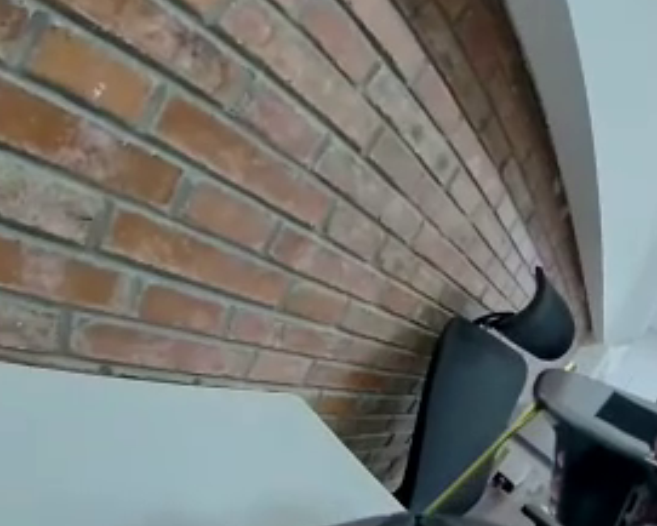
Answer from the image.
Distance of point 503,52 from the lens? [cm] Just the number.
56
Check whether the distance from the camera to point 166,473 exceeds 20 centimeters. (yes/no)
Yes.
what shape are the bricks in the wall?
The bricks are rectangular.
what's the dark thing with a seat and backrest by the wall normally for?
Sitting on
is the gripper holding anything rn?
Nothing that can be seen
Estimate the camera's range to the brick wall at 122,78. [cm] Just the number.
32
